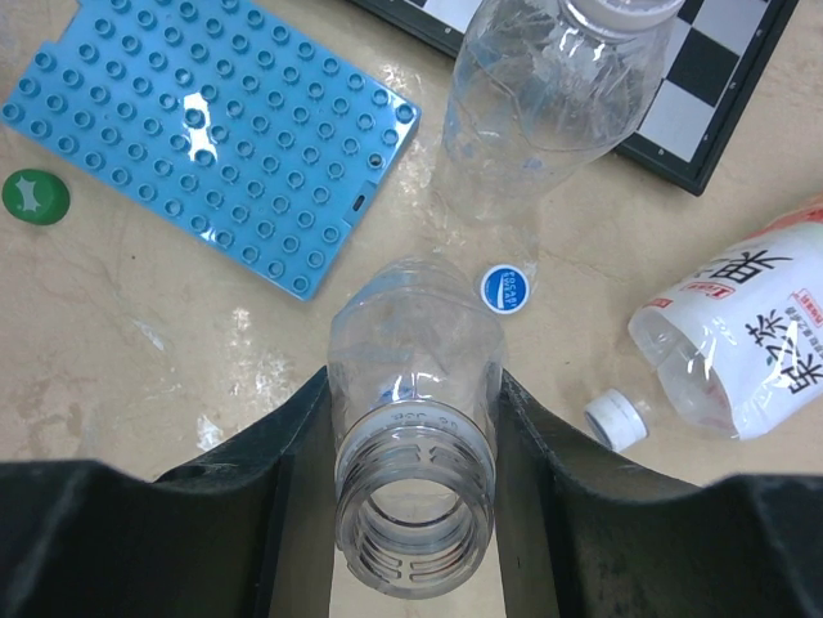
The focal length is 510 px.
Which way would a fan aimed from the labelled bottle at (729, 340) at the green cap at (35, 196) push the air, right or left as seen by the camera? left
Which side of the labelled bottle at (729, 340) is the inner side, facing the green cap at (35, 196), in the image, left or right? left
